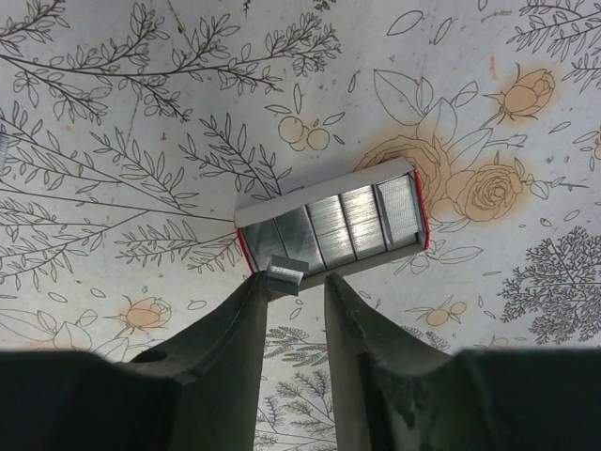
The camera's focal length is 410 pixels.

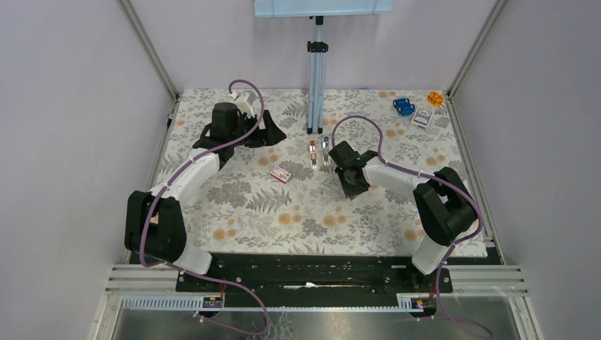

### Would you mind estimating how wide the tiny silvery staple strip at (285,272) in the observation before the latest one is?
1.3 centimeters

